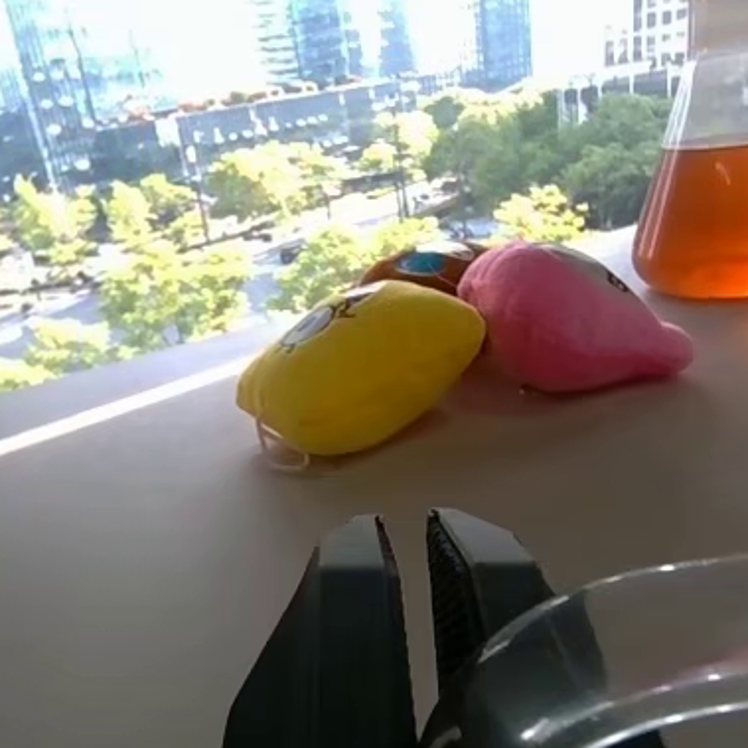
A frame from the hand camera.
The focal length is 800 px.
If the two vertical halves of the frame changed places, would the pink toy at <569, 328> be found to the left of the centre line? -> yes
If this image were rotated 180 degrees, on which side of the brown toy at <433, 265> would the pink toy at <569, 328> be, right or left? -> left
